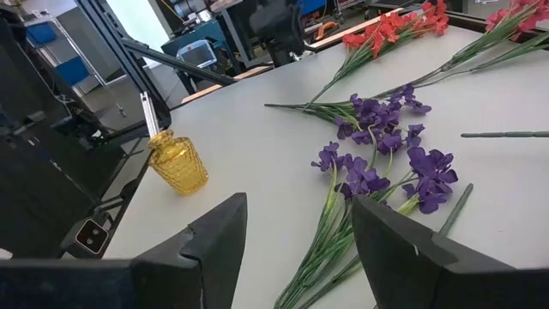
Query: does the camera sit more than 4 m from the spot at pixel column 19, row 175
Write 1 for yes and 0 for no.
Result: 0
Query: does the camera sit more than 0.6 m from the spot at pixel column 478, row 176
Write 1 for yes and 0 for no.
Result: 0
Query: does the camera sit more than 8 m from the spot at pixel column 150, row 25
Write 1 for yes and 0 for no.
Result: 0
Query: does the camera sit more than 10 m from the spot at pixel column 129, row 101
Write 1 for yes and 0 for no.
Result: 0
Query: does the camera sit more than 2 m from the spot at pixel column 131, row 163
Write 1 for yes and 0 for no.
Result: 1
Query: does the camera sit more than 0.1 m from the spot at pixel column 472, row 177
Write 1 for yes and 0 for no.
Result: 1
